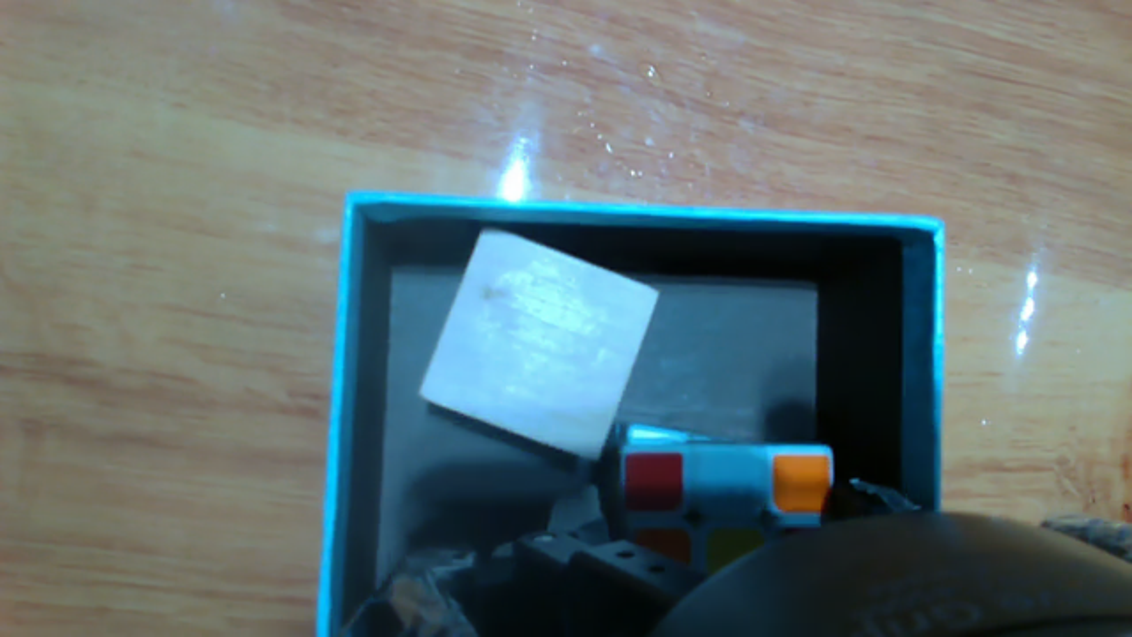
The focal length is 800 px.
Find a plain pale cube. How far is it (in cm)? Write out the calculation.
Pixel: (549, 317)
Edge pixels: (451, 310), (629, 376)
Size in pixels = √((629 - 451)² + (376 - 310)²) = 190 px
Real size ≈ 4.8 cm
Depth = focal length · real size / size in pixels = 800 · 4.8 / 190 = 20.2 cm
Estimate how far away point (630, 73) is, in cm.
26.8
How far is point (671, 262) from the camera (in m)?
0.252
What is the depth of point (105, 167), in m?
0.250
